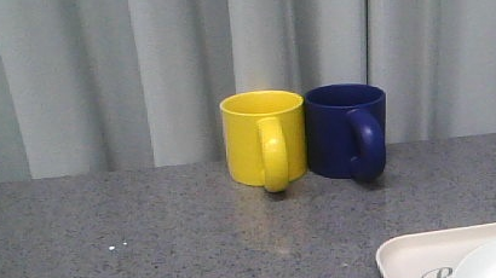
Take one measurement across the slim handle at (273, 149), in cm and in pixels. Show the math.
True size ~ 7.5 cm
Opposite edges: (270, 117), (278, 191)
Apparent size = sqrt((278 - 270)**2 + (191 - 117)**2) = 74 px
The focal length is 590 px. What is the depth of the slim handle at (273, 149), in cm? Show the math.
Depth = focal length * true size / apparent size = 590 * 7.5 / 74 = 59.8 cm
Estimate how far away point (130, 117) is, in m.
0.69
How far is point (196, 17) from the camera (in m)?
0.65
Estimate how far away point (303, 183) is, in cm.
63.3
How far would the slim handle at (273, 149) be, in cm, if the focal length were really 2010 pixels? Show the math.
Depth = focal length * true size / apparent size = 2010 * 7.5 / 74 = 203.7 cm
